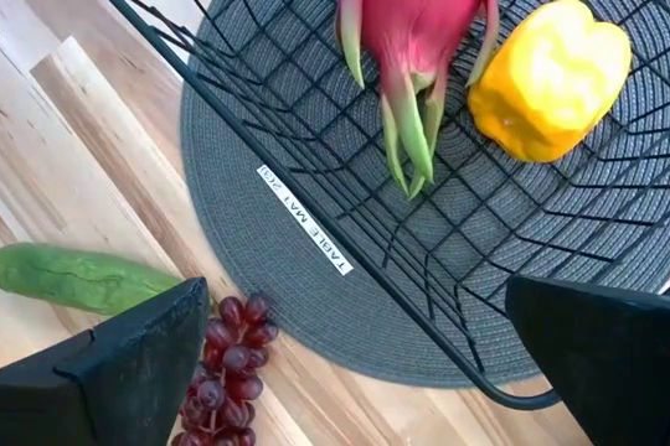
If the yellow fruit at <551, 81> shifted slightly left in the frame, would the horizontal distance between the yellow fruit at <551, 81> and the pink dragon fruit at <407, 50> shrink?
1: no 2: yes
-> 2
Sweeping the yellow fruit at <551, 81> farther from the pink dragon fruit at <407, 50>: fingers go on which side of the yellow fruit at <551, 81>, right or left, in the camera view?
1: right 2: left
-> 2
